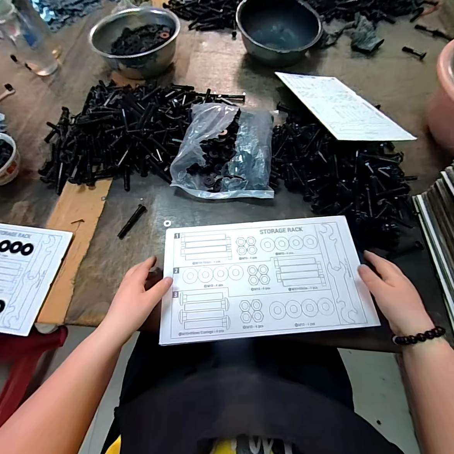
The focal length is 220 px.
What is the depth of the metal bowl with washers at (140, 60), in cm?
64.0
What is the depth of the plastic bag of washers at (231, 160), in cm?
48.9
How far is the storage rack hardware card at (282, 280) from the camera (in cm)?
37.5
